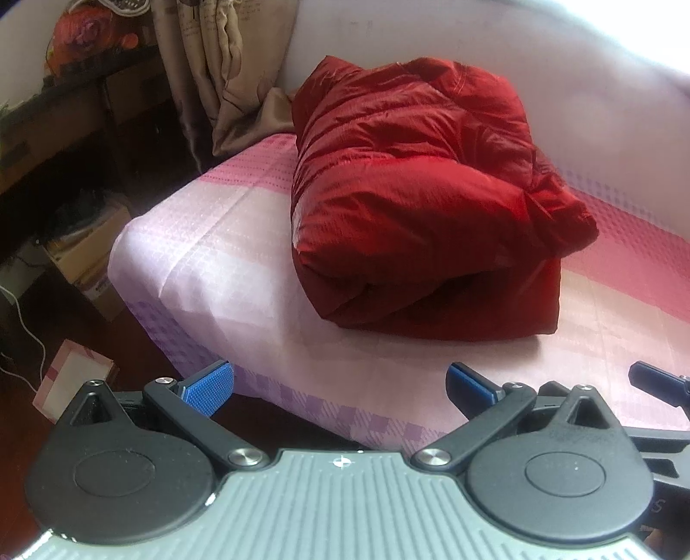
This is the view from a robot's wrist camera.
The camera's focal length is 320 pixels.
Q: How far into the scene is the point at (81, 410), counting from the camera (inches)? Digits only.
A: 2.8
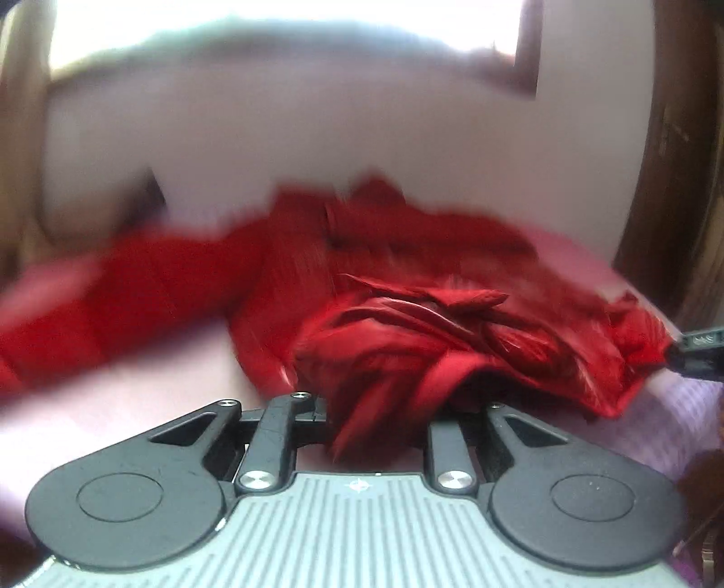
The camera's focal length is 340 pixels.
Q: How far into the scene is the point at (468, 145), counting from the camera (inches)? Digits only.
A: 27.2
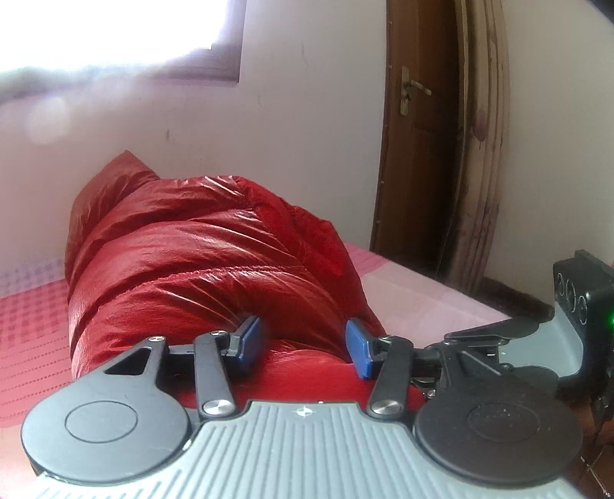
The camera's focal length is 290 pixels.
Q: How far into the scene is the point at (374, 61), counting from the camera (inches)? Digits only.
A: 29.2
